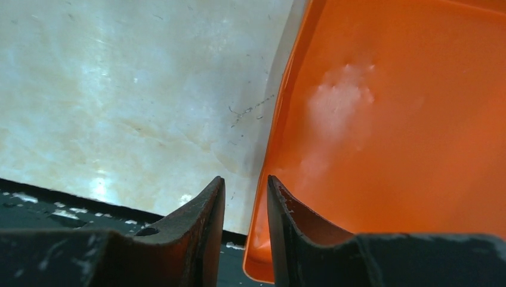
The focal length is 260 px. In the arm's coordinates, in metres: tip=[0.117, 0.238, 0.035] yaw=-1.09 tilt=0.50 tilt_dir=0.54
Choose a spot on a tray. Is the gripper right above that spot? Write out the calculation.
Tray: pixel (385, 153)
Going straight down, the gripper lands at: (248, 163)
Error right in the picture: about 0.088 m
Error up in the picture: about 0.009 m
Picture right, in the arm's axes = (cos(yaw), sin(yaw)) = (cos(-1.09), sin(-1.09)) = (0.462, -0.887)
Picture up, in the arm's axes = (-sin(yaw), cos(yaw)) = (0.887, 0.462)
Move = error right * picture right + error up * picture up = 0.088 * (0.462, -0.887) + 0.009 * (0.887, 0.462) = (0.049, -0.074) m
Goal = tip + move = (0.117, 0.238) + (0.049, -0.074) = (0.166, 0.164) m
Distance to move = sqrt(0.049^2 + (-0.074)^2) = 0.089 m
Lined up (within 0.02 m)? 0.089 >= 0.02, so no
